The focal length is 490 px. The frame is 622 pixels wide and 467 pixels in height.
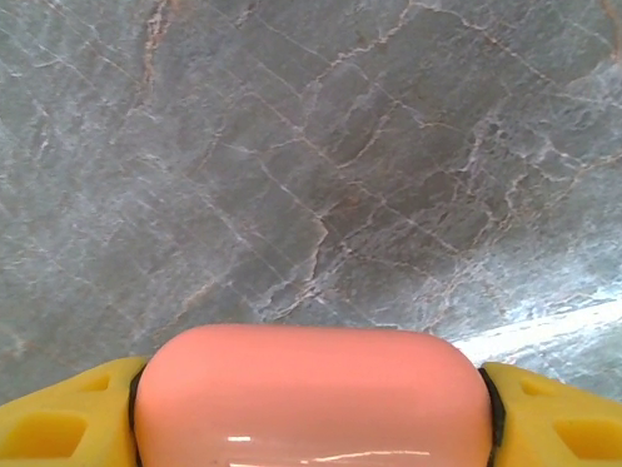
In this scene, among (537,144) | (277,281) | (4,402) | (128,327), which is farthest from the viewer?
(4,402)

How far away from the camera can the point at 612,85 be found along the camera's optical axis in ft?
0.32

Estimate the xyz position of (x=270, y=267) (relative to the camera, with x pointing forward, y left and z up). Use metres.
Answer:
(0.142, 0.011, -0.010)

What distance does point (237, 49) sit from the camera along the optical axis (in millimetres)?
120

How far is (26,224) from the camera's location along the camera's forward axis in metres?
0.17

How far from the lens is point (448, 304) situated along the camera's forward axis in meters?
0.13

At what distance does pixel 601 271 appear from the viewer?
112 mm

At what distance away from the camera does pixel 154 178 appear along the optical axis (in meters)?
0.14

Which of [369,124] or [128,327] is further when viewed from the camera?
[128,327]

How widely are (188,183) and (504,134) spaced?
0.280ft

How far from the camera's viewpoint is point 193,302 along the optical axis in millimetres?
157

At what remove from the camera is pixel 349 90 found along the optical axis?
0.12 meters

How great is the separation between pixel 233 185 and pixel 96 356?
0.09 meters

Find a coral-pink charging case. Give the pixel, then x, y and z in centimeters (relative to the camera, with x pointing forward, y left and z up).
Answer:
[314,410], at (7.1, -0.1, -2.5)

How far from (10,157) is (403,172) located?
127mm

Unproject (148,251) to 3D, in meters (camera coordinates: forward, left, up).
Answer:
(0.155, 0.051, -0.005)

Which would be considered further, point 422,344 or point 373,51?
point 373,51

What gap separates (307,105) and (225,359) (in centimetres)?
6.9
